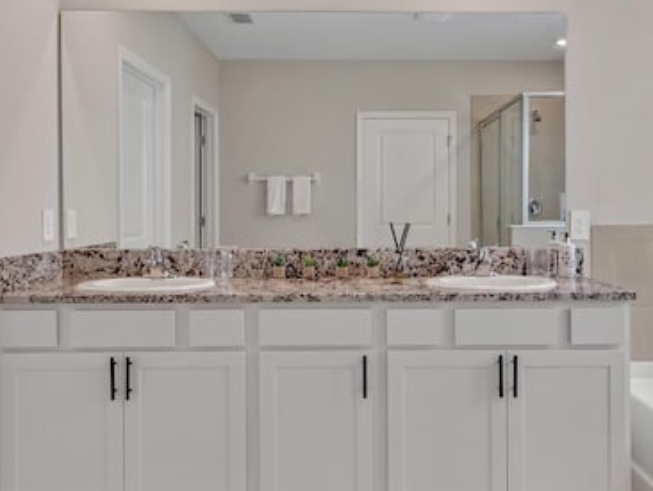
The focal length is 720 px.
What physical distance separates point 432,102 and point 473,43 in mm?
303

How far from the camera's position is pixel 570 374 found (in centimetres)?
243

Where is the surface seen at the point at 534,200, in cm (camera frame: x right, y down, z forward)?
(86, -19, 293)

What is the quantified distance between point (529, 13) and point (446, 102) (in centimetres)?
50

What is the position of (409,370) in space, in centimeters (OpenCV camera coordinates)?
(28, 42, 246)

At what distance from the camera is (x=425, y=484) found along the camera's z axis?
97.4 inches

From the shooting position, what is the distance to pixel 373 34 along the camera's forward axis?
9.65 ft

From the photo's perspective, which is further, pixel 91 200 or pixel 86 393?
pixel 91 200

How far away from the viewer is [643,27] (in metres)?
2.89

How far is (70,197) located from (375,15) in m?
1.43

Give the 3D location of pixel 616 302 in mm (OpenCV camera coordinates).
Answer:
(986, 193, 2402)

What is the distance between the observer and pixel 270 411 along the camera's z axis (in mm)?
2473

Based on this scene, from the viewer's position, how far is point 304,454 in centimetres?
249

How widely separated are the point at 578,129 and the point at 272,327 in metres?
1.53

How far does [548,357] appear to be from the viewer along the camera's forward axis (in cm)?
243

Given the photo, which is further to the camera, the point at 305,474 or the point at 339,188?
the point at 339,188

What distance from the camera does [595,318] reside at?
94.8 inches

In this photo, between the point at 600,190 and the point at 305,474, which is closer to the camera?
the point at 305,474

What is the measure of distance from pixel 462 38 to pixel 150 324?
5.47ft

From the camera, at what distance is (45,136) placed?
283 cm

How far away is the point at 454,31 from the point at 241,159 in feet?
3.38
